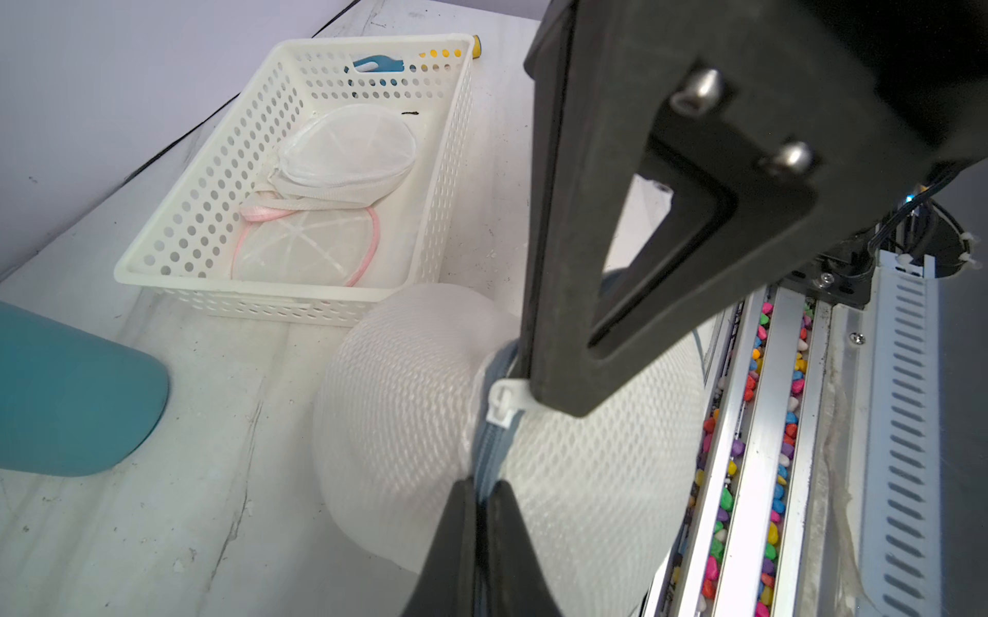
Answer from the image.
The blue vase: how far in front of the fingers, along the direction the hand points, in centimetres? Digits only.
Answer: 13.6
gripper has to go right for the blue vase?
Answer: No
